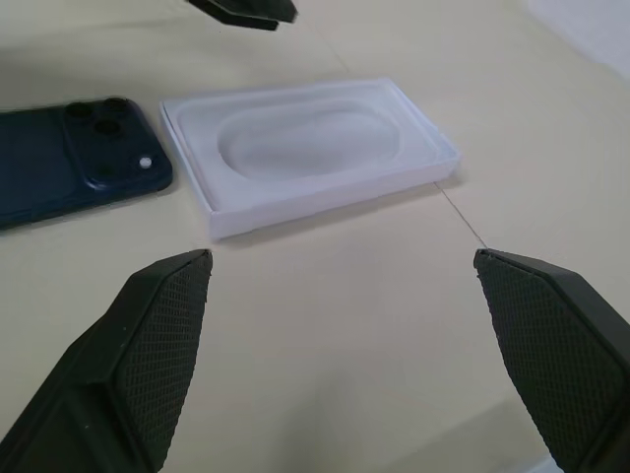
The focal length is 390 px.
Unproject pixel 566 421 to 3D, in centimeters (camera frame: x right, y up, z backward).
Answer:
(4.4, -3.2, -6.6)

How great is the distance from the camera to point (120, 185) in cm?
20.1

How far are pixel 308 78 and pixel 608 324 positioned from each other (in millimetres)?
286

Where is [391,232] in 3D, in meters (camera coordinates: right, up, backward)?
(0.047, 0.002, -0.225)

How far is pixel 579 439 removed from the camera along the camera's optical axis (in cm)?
6.3

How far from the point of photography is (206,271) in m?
0.098

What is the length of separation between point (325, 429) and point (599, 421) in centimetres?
11.0

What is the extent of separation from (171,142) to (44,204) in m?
0.076

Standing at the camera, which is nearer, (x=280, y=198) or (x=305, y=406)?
(x=305, y=406)

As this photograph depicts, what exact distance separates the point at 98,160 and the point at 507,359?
0.210 m

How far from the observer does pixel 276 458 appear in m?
0.137

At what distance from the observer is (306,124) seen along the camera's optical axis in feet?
0.885

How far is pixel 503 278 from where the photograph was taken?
0.288 ft

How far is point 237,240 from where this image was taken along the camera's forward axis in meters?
0.200

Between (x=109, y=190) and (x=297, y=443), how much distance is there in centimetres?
15.1

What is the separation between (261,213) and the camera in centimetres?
20.5

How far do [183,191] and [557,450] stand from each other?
19.5 cm

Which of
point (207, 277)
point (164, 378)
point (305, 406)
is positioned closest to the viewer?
point (164, 378)

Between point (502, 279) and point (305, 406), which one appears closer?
point (502, 279)

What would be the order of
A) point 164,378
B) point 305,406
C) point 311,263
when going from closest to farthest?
point 164,378 < point 305,406 < point 311,263

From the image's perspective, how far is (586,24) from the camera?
450 mm

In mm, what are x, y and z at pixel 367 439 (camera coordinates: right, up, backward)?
(23, -81, -153)
